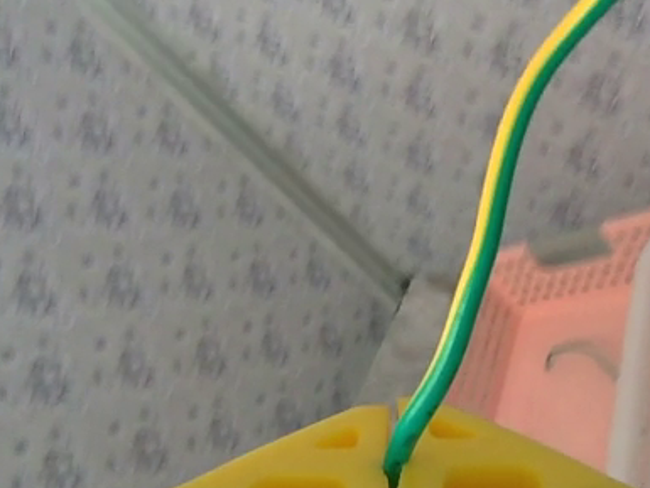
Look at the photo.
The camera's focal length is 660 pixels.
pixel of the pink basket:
[517, 338]
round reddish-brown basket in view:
N
